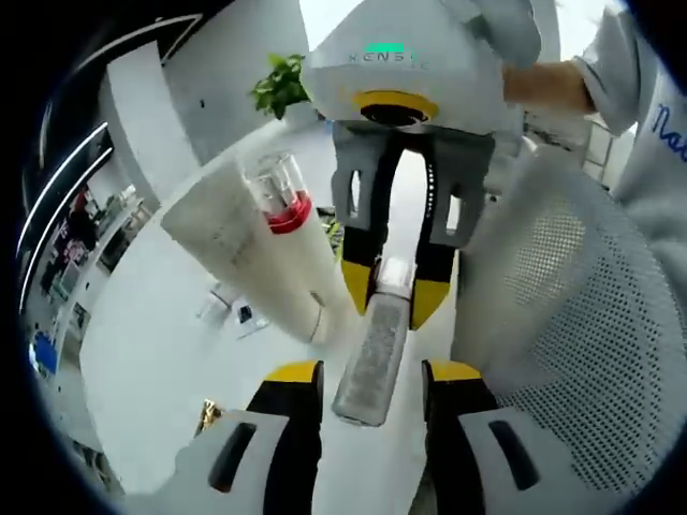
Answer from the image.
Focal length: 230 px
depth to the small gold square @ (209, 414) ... 17.5 centimeters.
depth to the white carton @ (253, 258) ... 12.1 centimeters.
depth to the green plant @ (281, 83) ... 62.4 centimeters.
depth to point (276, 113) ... 67.2 centimeters.
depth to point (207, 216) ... 9.1 centimeters.
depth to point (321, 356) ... 21.3 centimeters.
